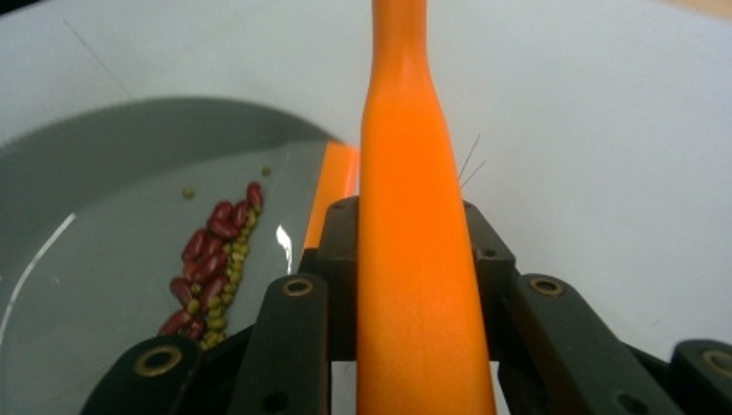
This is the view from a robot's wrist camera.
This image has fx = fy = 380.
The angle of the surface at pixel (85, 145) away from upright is 23°.
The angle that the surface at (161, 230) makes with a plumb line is 90°.
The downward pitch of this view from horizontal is 56°.
